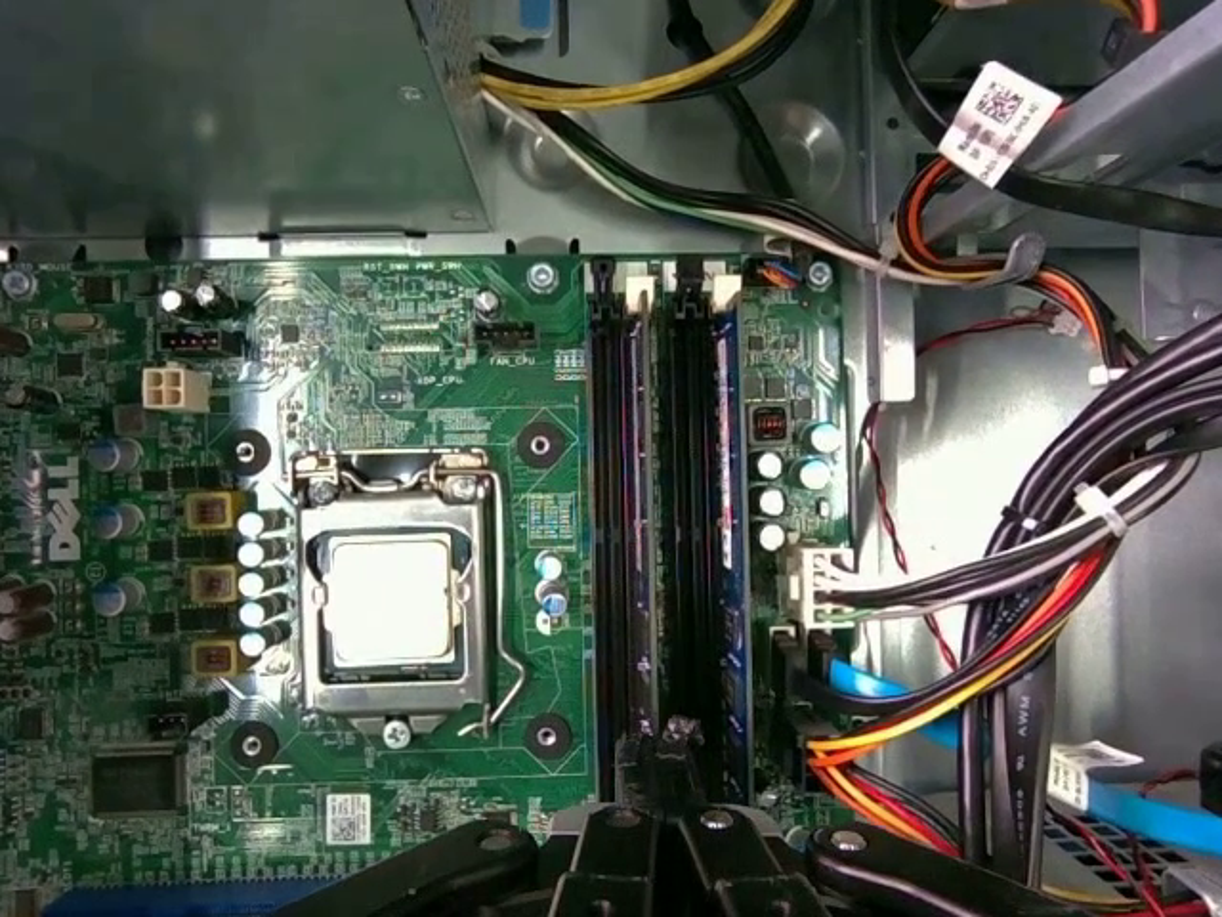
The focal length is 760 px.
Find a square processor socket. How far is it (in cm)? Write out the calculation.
Location: (388, 616)
Edges: (391, 535), (391, 665)
Apparent size = 665 - 535 = 130 px
Real size ~ 3.3 cm
Distance = focal length * real size / apparent size = 760 * 3.3 / 130 = 19.3 cm
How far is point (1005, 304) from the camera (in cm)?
21.5
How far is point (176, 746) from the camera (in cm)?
19.1
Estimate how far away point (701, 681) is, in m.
0.19
